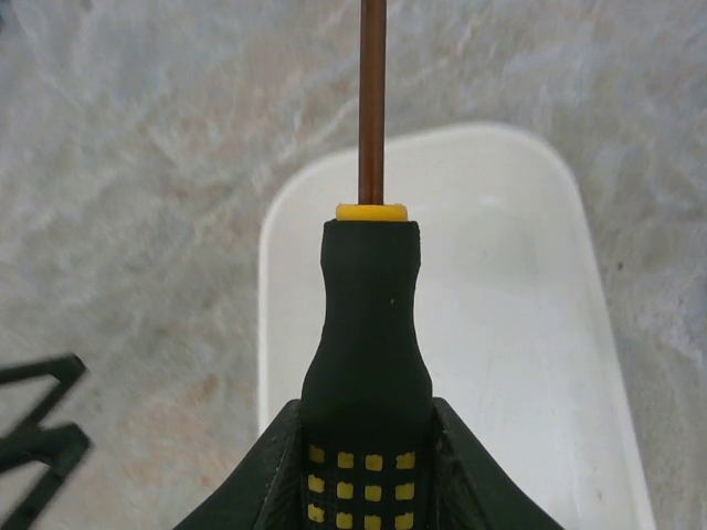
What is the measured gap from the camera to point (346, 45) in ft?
1.13

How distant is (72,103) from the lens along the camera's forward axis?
43.8cm

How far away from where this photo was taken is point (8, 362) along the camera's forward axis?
0.37 m

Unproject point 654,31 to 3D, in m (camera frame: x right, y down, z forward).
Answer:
(0.186, -0.147, 0.268)

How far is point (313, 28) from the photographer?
36.0cm

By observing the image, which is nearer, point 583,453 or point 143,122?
point 583,453

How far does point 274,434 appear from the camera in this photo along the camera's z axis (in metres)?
0.07

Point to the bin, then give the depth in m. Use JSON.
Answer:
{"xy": [519, 330], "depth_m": 0.245}

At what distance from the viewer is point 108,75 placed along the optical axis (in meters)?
0.43

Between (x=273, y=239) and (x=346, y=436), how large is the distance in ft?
0.59

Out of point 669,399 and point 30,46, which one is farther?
point 30,46

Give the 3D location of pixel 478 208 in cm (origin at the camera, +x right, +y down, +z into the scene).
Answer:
(7.5, -3.6, 26.7)

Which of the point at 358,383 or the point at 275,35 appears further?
the point at 275,35

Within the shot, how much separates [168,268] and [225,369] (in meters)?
0.10

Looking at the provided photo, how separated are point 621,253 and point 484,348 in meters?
0.09

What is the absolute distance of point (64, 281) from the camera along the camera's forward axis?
37.6 cm

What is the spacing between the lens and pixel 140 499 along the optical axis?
296 millimetres

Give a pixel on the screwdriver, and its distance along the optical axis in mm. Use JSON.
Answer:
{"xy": [369, 309], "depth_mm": 76}

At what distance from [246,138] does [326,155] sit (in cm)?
7.6
